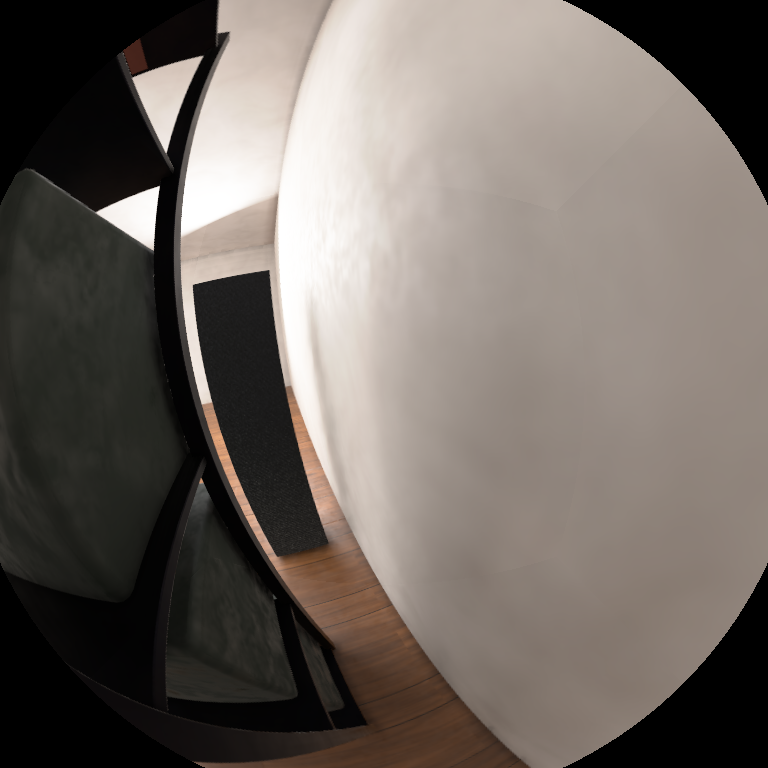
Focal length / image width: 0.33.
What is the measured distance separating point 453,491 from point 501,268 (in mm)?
247

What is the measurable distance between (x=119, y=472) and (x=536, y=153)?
1.401 feet

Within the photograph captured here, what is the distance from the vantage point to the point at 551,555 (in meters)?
0.15

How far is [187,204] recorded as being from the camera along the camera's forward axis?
1655mm

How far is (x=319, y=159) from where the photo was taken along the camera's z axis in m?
0.53

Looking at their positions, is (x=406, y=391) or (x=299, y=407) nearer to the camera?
(x=406, y=391)

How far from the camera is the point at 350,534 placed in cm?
125.4

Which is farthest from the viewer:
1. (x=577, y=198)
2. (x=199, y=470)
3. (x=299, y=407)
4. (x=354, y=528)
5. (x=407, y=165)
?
(x=299, y=407)

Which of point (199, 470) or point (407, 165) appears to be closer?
point (407, 165)

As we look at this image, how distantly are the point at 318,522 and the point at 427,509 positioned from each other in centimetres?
98.2

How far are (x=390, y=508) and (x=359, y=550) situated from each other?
86.5 centimetres

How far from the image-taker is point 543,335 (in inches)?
5.73

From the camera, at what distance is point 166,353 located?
27.2 centimetres

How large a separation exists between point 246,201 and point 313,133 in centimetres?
237.4

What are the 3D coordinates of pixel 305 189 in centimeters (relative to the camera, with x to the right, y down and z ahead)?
(-30.4, -75.3, 75.5)

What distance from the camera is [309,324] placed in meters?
1.06

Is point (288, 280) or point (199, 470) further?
point (288, 280)

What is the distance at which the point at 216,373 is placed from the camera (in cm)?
79.8

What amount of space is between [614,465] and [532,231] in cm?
15.9

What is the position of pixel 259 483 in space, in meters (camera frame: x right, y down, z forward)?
(-0.533, 0.426, 0.948)

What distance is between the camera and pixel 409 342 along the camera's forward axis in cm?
31.4

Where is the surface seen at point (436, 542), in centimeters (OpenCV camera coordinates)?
(8.4, 25.2, 34.7)

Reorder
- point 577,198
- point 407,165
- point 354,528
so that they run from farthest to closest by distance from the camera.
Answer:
point 354,528, point 407,165, point 577,198
